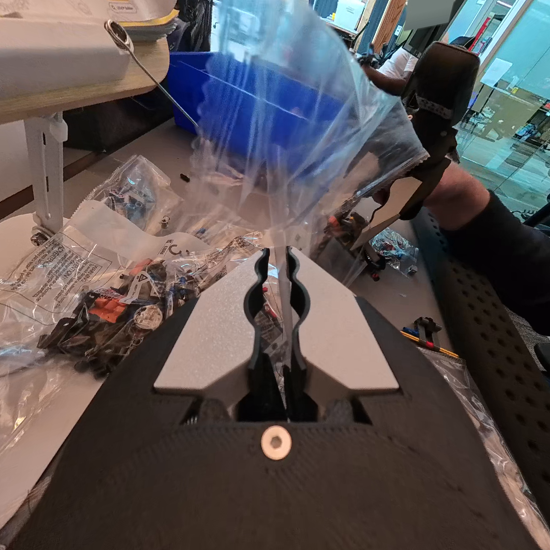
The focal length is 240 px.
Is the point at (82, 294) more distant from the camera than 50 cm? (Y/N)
N.
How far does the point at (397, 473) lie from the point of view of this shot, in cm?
4.5 cm.
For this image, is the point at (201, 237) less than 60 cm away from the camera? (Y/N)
Y.
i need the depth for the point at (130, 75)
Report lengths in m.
0.145 m.
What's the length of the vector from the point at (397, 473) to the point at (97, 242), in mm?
264 mm.
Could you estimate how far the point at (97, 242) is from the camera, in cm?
22.2 cm.
